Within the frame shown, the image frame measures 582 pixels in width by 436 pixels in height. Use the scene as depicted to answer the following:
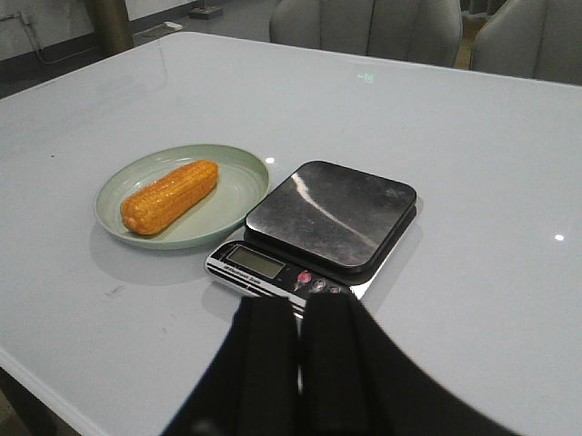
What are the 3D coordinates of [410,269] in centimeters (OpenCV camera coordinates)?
(11.6, 5.9, 42.4)

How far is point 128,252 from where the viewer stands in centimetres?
47.2

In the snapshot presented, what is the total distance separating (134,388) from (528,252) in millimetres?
373

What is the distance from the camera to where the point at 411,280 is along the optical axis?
0.41 m

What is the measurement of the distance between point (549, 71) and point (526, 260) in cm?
73.5

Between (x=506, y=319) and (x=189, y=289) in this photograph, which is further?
(x=189, y=289)

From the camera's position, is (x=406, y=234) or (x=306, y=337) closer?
(x=306, y=337)

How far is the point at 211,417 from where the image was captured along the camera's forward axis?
0.07 metres

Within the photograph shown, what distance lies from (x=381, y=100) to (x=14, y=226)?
55.2 cm

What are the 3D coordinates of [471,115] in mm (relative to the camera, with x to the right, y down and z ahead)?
(273, -136, 671)

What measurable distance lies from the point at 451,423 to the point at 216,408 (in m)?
0.04

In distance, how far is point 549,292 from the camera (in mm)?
394

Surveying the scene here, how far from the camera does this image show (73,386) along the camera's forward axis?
0.35 m

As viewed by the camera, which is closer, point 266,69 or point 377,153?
point 377,153

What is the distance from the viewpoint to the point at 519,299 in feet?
1.28

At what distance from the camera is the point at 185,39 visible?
3.567 feet

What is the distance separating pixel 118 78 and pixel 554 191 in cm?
78.4

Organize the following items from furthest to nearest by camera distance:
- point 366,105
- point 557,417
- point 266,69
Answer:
point 266,69, point 366,105, point 557,417

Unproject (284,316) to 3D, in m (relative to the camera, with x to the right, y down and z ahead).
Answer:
(-0.001, 0.025, 0.104)

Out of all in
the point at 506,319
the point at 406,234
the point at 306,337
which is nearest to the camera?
the point at 306,337

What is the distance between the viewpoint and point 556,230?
45.8 centimetres

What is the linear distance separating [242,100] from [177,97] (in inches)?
4.75

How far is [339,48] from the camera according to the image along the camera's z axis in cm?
120.4
